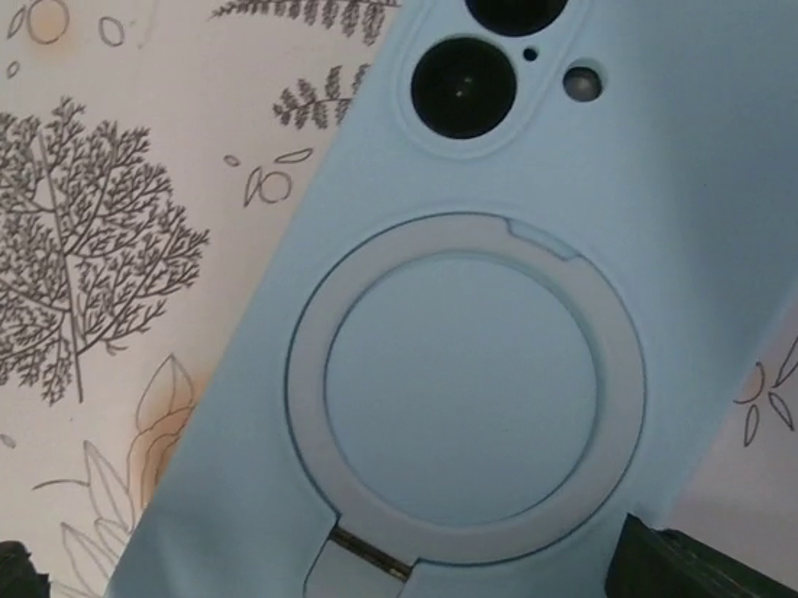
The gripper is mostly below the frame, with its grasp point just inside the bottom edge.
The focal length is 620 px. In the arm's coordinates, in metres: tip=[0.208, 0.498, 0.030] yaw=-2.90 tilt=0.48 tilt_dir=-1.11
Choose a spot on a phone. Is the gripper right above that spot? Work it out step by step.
Phone: at (597, 158)
Going straight down, the gripper lands at: (348, 557)
Gap right in the picture ≈ 0.040 m
Gap up in the picture ≈ 0.063 m
Picture right, in the arm's axes = (cos(yaw), sin(yaw)) = (cos(-2.90), sin(-2.90)) = (-0.971, -0.239)
Picture up, in the arm's axes = (-sin(yaw), cos(yaw)) = (0.239, -0.971)
Move = gap right × picture right + gap up × picture up = 0.040 × (-0.971, -0.239) + 0.063 × (0.239, -0.971) = (-0.024, -0.071) m
Target = tip + move = (0.208, 0.498) + (-0.024, -0.071) = (0.184, 0.427) m
Length of the move = √((-0.024)² + (-0.071)²) = 0.075 m
Lined up (within 0.02 m)? 0.075 ≥ 0.02, so no
